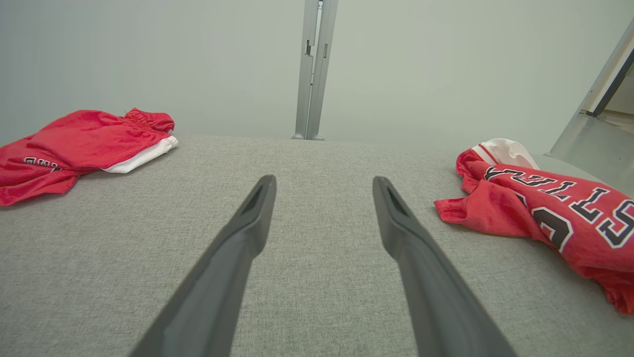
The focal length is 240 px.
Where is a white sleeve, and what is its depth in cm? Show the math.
Position in the image: (148, 154)
Endpoints: (111, 173), (177, 139)
Span in pixels = √((177 - 111)² + (173 - 139)²) = 74 px
Physical span ≈ 9.2 cm
Depth = focal length × physical span / span in pixels = 240 × 9.2 / 74 = 29.8 cm
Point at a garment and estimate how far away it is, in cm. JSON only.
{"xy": [562, 209], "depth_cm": 23.4}
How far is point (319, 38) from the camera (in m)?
0.617
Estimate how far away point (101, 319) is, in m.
0.155
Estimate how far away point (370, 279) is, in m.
0.205
